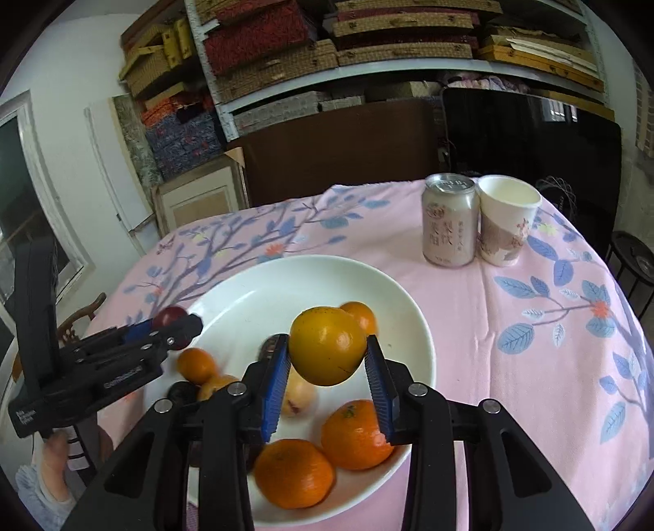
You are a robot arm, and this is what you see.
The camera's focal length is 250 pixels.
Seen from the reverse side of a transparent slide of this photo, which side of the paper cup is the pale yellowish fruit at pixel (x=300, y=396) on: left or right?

right

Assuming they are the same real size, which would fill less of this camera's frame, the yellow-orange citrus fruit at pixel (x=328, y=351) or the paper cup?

the paper cup

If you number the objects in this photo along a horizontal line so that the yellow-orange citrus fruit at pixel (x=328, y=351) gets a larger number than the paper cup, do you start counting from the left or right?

right

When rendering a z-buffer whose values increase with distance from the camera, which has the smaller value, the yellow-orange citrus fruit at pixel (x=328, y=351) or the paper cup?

the yellow-orange citrus fruit

